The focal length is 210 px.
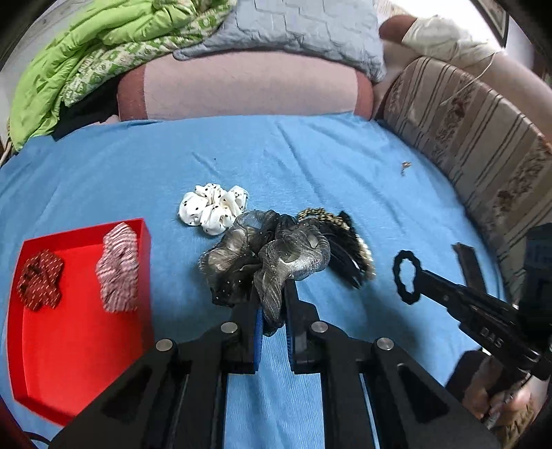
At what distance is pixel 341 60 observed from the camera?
0.471 meters

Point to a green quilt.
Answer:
(85,52)

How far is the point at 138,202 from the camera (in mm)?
256

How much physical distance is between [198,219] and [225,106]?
38.2cm

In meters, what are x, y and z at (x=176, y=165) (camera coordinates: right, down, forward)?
(-0.163, -0.107, 0.315)

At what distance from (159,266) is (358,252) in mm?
224

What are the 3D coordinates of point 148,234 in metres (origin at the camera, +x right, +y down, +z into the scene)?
(-0.148, 0.005, 0.219)

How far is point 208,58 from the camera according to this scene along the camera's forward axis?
381mm

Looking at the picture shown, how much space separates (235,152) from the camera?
1.179 ft

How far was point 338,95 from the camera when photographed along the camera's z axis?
20.53 inches

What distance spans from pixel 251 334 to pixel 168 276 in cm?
16.8

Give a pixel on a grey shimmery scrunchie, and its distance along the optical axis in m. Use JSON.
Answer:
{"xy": [286, 255], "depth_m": 0.116}

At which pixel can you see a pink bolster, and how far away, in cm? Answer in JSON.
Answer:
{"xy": [248, 85], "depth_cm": 44.6}

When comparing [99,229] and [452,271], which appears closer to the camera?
[99,229]

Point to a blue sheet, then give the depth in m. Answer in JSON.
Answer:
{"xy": [310, 165], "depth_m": 0.367}

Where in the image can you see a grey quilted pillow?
(297, 27)

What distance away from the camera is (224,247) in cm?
12.6

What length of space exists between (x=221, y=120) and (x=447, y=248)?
0.550m

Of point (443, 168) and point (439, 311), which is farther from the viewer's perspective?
point (443, 168)

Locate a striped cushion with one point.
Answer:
[476,131]

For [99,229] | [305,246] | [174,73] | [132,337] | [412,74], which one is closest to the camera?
[305,246]

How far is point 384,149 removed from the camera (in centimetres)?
47.4

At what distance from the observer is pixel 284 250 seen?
11.8 centimetres
